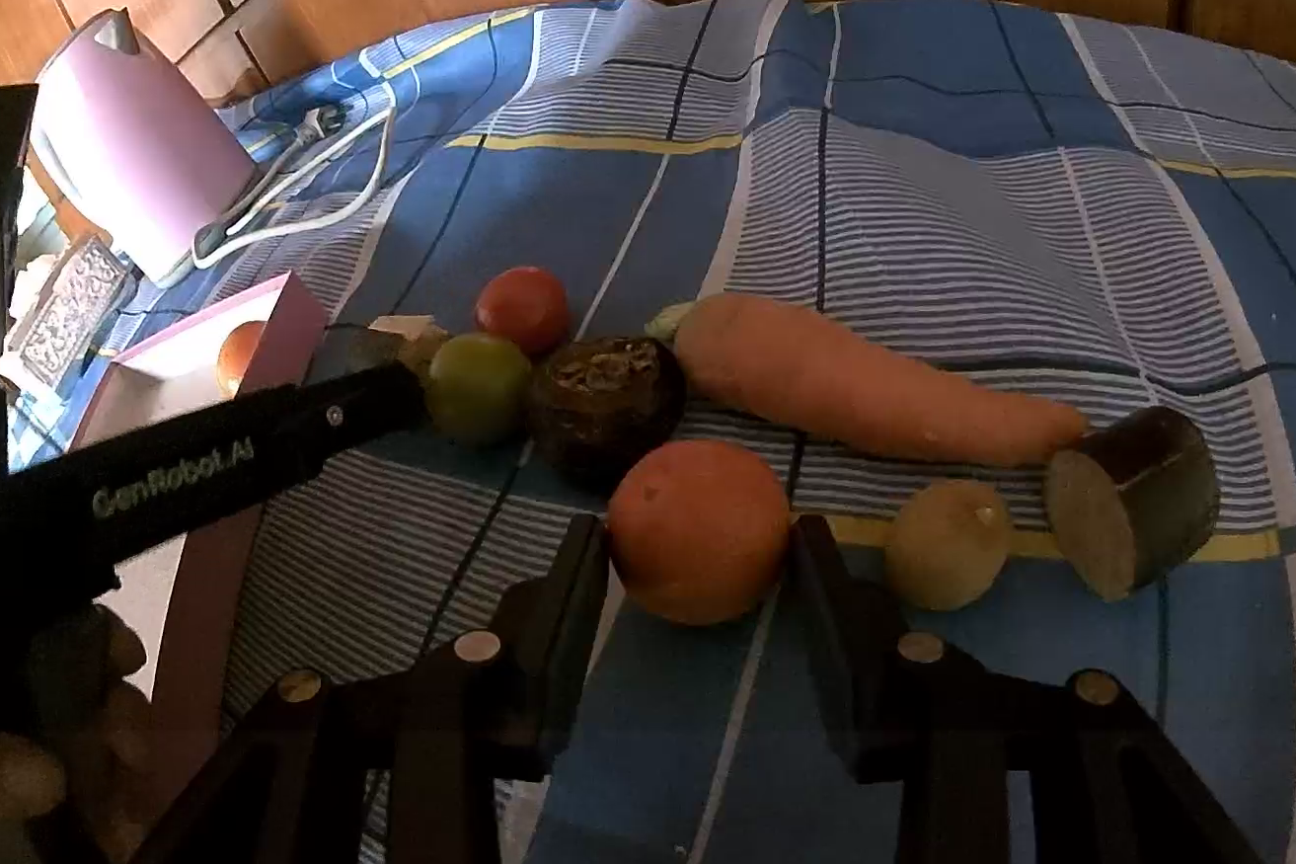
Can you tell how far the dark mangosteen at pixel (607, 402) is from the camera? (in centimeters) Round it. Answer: About 15 cm
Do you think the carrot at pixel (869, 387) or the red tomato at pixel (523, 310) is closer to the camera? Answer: The carrot
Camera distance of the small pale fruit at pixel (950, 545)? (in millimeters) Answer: About 106 mm
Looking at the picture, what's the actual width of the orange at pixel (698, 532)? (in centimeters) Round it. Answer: About 4 cm
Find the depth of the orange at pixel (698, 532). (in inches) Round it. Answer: About 4 in
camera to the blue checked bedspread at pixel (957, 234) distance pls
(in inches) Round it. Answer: About 7 in
